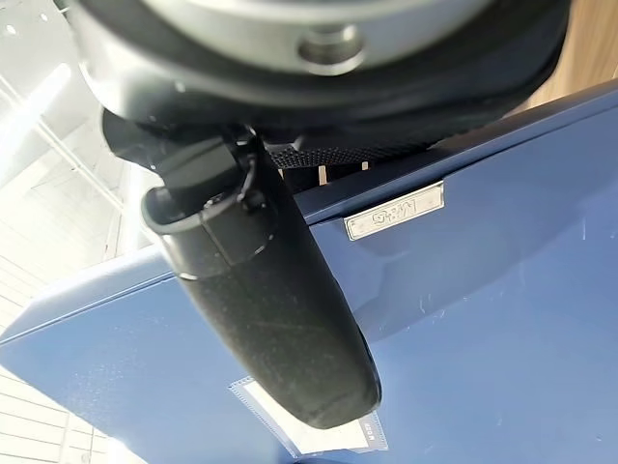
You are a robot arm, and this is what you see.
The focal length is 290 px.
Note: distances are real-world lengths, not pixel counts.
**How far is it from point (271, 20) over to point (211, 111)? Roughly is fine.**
~17mm.

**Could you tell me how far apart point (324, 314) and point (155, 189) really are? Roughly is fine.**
~47mm.

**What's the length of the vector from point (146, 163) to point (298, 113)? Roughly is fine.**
~31mm.

